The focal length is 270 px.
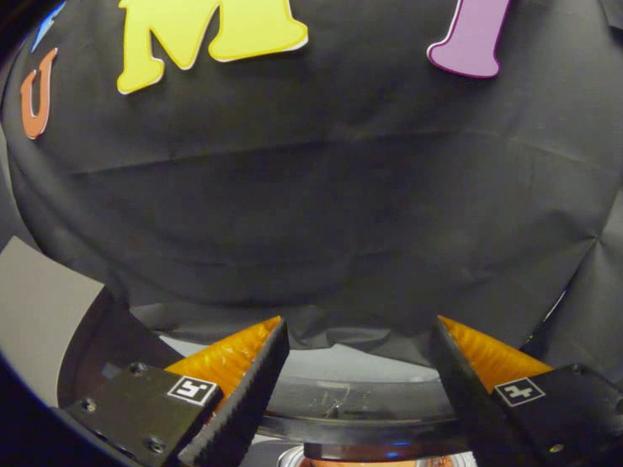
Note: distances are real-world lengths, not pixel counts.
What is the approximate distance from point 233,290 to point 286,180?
17.79 inches

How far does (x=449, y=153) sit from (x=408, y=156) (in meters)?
0.076

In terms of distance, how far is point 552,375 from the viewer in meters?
0.054

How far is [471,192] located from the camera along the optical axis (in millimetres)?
446

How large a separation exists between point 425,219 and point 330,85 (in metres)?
0.353

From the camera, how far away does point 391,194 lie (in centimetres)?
48.8

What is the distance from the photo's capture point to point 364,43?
0.930 ft

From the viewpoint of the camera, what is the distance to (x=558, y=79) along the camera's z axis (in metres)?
0.223

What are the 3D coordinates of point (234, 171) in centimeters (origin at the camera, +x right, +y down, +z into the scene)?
(-14.3, -12.5, 46.6)

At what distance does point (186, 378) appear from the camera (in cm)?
8.0

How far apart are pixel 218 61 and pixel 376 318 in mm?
856

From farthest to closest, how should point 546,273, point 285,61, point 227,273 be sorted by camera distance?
point 227,273 > point 546,273 > point 285,61

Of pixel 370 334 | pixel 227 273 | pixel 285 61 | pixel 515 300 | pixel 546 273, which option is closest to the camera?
pixel 285 61

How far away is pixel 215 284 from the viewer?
742 millimetres

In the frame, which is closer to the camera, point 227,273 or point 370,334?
point 227,273

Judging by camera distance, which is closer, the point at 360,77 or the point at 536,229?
the point at 360,77

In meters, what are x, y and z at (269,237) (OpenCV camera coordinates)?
(-0.091, 0.011, 0.588)

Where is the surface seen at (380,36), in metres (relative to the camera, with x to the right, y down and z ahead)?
(0.078, -0.316, 0.272)

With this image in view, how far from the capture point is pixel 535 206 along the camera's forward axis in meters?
0.383

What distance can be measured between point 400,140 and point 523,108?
235mm

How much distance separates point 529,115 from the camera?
303mm

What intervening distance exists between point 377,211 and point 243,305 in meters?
0.555

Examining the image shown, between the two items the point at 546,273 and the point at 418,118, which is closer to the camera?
the point at 418,118
